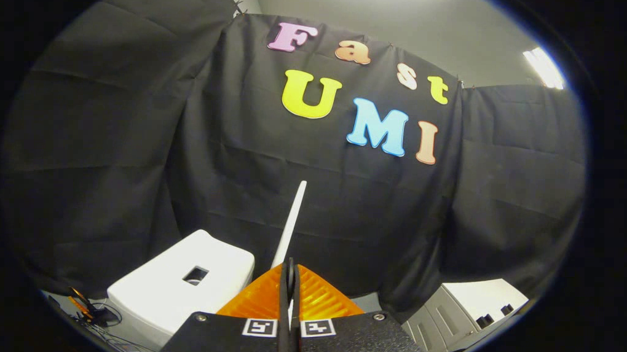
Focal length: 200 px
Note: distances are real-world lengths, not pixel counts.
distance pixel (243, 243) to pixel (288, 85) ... 104.4cm
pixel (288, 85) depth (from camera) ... 104.0cm
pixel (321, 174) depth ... 103.5cm
